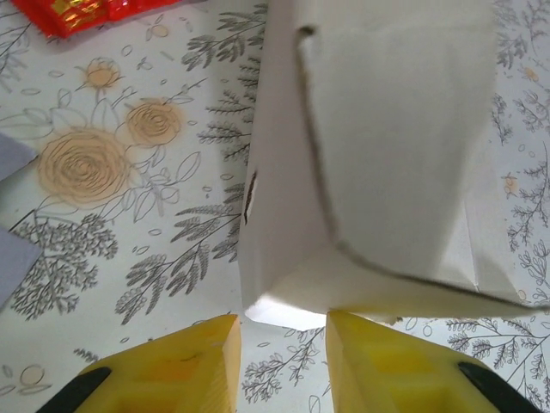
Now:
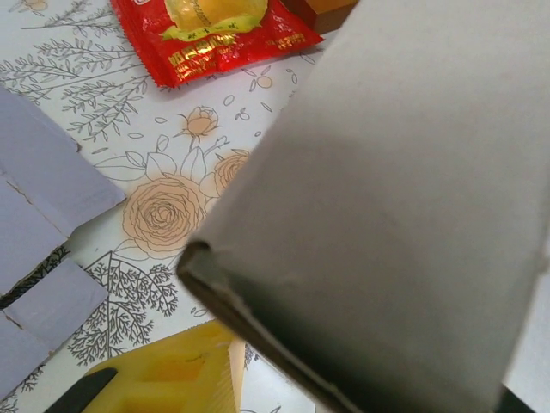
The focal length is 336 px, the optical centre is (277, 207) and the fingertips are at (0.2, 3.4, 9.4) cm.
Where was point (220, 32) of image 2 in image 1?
out of view
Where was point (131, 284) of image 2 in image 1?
[64, 237]
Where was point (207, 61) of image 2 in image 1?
[96, 9]
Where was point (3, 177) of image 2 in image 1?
out of view
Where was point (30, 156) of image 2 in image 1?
out of view
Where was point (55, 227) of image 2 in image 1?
out of view
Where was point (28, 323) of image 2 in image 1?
out of view
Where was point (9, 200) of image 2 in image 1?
out of view
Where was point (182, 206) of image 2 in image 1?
[101, 156]
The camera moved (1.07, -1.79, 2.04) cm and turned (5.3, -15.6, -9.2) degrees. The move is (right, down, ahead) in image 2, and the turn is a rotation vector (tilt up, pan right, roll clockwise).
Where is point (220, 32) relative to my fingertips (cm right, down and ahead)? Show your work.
Match in image 1: out of view, so can't triangulate
Depth by eye ≈ 18.7 cm
Right of the camera = (x - centre x) · depth / focal length = (220 - 277) · 18.7 / 336 = -3.2 cm
Down from the camera = (y - centre y) · depth / focal length = (32 - 207) · 18.7 / 336 = -9.7 cm
Offset = (right, down, depth) - fingertips = (-3.2, -9.7, 18.7) - (0.2, 3.4, 9.4) = (-3.4, -13.1, 9.3) cm
Between the fingers? no
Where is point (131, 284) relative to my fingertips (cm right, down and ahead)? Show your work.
Match in image 1: (64, 237)
Lens distortion: small
Corrected for the turn = (64, 237) rotated by (-5.3, 15.6, 9.2) degrees = (170, 239)
Disparity in y = 239 - 284 = -45 px
Pixels from centre = 239 - 207 = 32 px
Depth = (focal length · move down - pixels from centre · move ahead) / disparity = (336 · (-1.79) - 32 · 2.04) / (-45) = (-601.44 - 65.28) / (-45) = -666.72 / (-45) = 14.8 cm
Right of the camera = (x - centre x) · depth / focal length = (131 - 277) · 14.8 / 336 = -6.4 cm
Down from the camera = (y - centre y) · depth / focal length = (284 - 207) · 14.8 / 336 = 3.4 cm
Offset = (right, down, depth) - fingertips = (-6.4, 3.4, 14.8) - (0.2, 3.4, 9.4) = (-6.6, 0.0, 5.4) cm
Between the fingers? no
